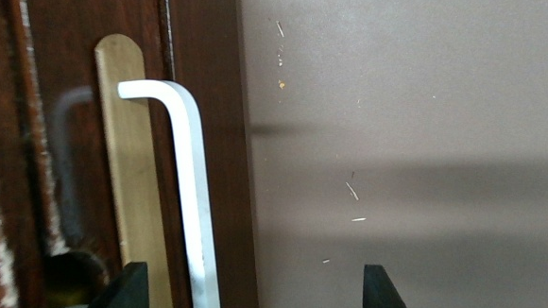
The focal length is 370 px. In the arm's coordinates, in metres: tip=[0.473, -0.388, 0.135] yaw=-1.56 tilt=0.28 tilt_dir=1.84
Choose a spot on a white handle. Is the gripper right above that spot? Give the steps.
White handle: pixel (180, 106)
Spot straight below the gripper: (314, 182)
Gap right in the picture ≈ -0.028 m
Gap up in the picture ≈ 0.075 m
Picture right, in the arm's axes = (cos(yaw), sin(yaw)) = (cos(-1.56), sin(-1.56)) = (0.011, -1.000)
Picture up, in the arm's axes = (-sin(yaw), cos(yaw)) = (1.000, 0.011)
Move = gap right × picture right + gap up × picture up = -0.028 × (0.011, -1.000) + 0.075 × (1.000, 0.011) = (0.075, 0.029) m
New position = tip + move = (0.473, -0.388) + (0.075, 0.029) = (0.548, -0.359) m
Distance to move = √(0.075² + 0.029²) = 0.080 m
Lined up (within 0.02 m)? 0.080 ≥ 0.02, so no
